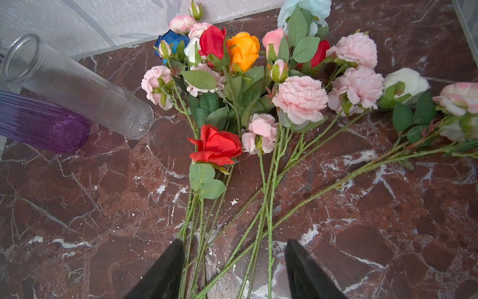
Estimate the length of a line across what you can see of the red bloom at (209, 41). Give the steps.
Physical size ≈ 3.9 cm
Opposite edges: (199, 40), (223, 43)
Size in pixels = √((223 - 199)² + (43 - 40)²) = 24 px
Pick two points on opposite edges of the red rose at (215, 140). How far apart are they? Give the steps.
Physical size ≈ 5.2 cm
Opposite edges: (211, 162), (218, 129)
Size in pixels = √((218 - 211)² + (162 - 129)²) = 34 px
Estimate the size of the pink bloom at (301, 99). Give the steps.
Physical size ≈ 6.5 cm
Opposite edges: (278, 90), (323, 108)
Size in pixels = √((323 - 278)² + (108 - 90)²) = 48 px
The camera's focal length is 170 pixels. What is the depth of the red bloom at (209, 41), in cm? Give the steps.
Distance = focal length × physical size / size in pixels = 170 × 3.9 / 24 = 27.6 cm
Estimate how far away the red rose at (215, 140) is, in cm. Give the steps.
Distance = focal length × physical size / size in pixels = 170 × 5.2 / 34 = 26.0 cm
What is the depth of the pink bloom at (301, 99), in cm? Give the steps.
Distance = focal length × physical size / size in pixels = 170 × 6.5 / 48 = 23.0 cm
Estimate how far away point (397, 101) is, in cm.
25.6
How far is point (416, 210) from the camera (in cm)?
24.9
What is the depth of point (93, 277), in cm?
34.5
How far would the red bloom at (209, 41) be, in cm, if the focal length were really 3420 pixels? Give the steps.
Distance = focal length × physical size / size in pixels = 3420 × 3.9 / 24 = 555.8 cm
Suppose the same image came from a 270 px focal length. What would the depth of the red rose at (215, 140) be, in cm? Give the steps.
Distance = focal length × physical size / size in pixels = 270 × 5.2 / 34 = 41.3 cm
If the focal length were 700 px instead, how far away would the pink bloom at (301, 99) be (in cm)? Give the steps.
Distance = focal length × physical size / size in pixels = 700 × 6.5 / 48 = 94.8 cm
